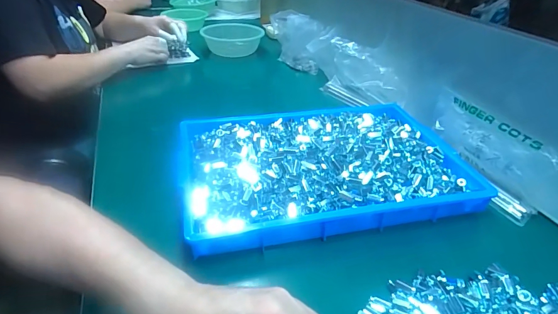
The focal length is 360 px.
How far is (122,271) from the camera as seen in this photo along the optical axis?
0.300 meters

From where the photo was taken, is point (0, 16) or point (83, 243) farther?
point (0, 16)

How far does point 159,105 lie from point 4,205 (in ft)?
2.539

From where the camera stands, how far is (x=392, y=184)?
0.486 m

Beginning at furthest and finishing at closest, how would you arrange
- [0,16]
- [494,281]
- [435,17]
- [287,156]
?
[0,16]
[435,17]
[287,156]
[494,281]

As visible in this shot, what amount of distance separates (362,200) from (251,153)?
0.171m

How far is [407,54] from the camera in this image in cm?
70.7

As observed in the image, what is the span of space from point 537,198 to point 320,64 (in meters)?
0.588

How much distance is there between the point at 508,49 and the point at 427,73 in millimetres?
149

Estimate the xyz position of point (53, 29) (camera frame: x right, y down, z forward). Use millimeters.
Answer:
(-512, -290, 812)

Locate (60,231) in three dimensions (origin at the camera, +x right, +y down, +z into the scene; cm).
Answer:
(-19.2, 6.5, 31.4)

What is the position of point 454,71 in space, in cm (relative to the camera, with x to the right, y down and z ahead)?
(30.8, -14.9, 62.8)

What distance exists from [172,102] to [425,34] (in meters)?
0.715

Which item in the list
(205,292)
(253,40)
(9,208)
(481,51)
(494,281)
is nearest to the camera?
(205,292)

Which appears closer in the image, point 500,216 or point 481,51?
point 500,216

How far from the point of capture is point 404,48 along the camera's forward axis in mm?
710

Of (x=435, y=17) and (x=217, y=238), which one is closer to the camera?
(x=217, y=238)

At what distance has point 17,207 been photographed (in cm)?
31.5

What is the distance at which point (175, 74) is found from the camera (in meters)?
1.041

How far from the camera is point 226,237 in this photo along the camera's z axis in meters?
0.417

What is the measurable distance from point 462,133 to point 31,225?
587 millimetres

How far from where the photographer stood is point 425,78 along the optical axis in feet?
2.233

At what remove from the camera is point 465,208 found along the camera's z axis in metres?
0.507
